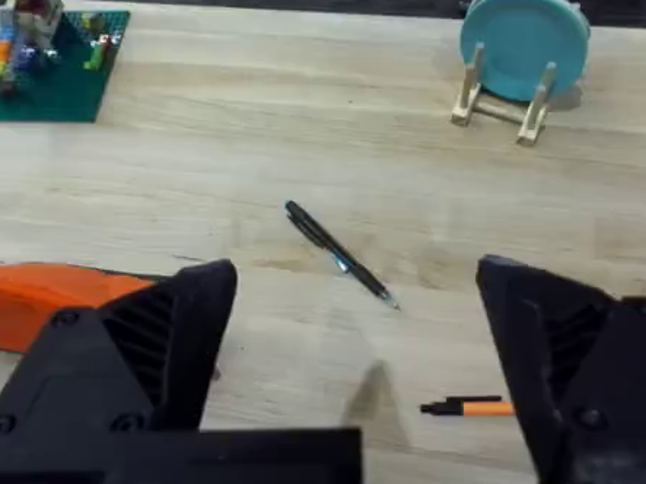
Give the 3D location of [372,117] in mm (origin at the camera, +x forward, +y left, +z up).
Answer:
(544, -51, 128)

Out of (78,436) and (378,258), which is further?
(378,258)

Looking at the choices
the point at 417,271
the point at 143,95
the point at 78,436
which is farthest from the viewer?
the point at 143,95

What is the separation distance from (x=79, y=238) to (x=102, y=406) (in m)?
0.461

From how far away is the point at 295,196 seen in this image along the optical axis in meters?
0.521

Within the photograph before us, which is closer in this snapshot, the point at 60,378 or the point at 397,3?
the point at 60,378

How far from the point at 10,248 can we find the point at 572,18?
55.9cm

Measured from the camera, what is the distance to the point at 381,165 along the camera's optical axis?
0.520m

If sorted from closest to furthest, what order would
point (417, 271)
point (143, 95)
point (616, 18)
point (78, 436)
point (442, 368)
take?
point (78, 436) → point (442, 368) → point (417, 271) → point (143, 95) → point (616, 18)

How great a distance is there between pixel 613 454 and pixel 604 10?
188.0 cm

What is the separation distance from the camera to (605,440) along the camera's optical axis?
4.03 inches

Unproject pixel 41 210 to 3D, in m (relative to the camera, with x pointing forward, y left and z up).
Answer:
(0.556, 0.284, 0.032)

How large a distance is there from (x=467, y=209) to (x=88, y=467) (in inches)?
16.94

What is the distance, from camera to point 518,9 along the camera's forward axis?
442mm

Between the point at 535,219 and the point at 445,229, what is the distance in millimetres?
82

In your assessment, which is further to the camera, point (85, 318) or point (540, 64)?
point (540, 64)

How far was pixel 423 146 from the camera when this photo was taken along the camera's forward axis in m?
0.521

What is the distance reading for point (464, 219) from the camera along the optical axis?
1.592ft

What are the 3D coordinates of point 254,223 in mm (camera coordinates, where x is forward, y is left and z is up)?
(516, 65, 18)

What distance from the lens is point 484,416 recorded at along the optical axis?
0.418 meters

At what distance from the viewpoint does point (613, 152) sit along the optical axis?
1.604 feet

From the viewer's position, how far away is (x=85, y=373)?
5.06 inches

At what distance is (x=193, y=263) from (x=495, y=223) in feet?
0.925
